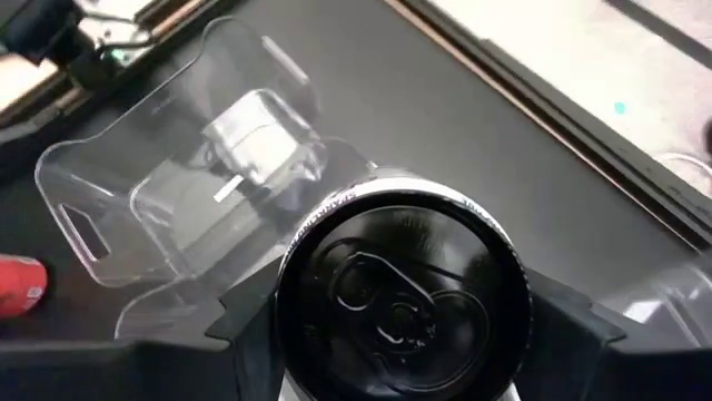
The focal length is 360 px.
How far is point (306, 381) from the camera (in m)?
0.079
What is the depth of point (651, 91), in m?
1.318
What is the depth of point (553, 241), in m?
0.378
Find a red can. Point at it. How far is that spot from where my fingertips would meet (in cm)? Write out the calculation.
Where the fingertips would meet: at (392, 263), depth ≈ 10.9 cm
Red can: at (23, 272), depth ≈ 39.8 cm
Forward = object depth - fingertip depth = 39.8 - 10.9 = 28.9 cm
Right of the fingertips ≈ -38.3 cm
Down from the fingertips ≈ 6.0 cm
Distance = √(forward² + right² + down²) = √(28.9² + (-38.3)² + 6.0²) = 48.4 cm
